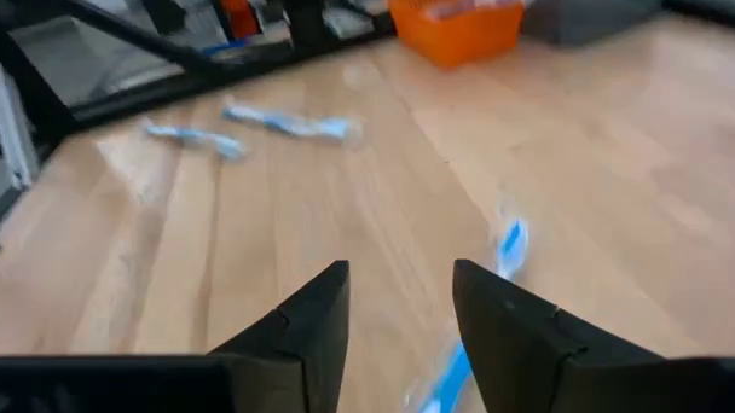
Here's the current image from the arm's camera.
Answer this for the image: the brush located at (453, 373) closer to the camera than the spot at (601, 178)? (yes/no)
yes
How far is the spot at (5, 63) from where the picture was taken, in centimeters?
about 44.7 centimeters
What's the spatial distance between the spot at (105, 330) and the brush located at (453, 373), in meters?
about 0.220 meters
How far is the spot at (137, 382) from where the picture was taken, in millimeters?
about 34 millimeters
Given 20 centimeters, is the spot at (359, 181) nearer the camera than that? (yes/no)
no
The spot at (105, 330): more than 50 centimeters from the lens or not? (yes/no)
no
